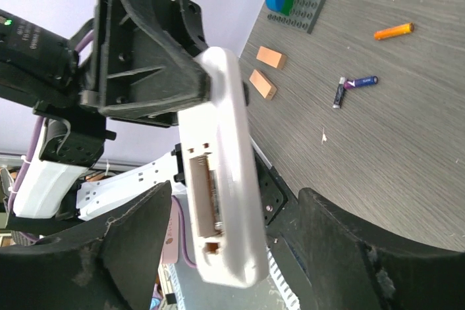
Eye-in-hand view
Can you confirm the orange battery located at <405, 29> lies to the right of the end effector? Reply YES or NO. YES
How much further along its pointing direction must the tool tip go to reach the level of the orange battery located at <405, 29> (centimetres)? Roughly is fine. About 23 cm
